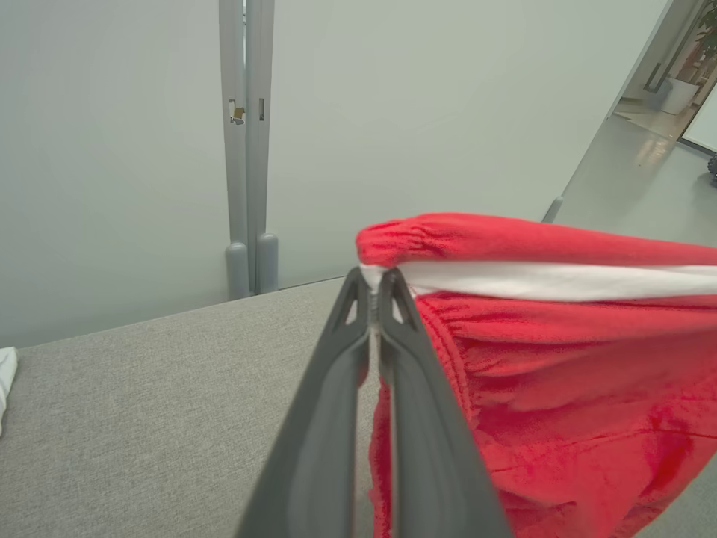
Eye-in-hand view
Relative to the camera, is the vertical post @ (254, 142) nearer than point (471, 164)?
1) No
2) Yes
2

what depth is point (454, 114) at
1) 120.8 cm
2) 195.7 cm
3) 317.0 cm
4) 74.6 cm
4

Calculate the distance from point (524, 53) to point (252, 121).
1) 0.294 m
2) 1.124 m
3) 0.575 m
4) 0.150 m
3

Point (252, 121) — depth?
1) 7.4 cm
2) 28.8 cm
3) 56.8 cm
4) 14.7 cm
3

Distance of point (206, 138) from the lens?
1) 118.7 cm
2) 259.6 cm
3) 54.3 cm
3

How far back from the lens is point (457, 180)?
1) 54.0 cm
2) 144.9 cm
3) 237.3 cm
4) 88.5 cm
4

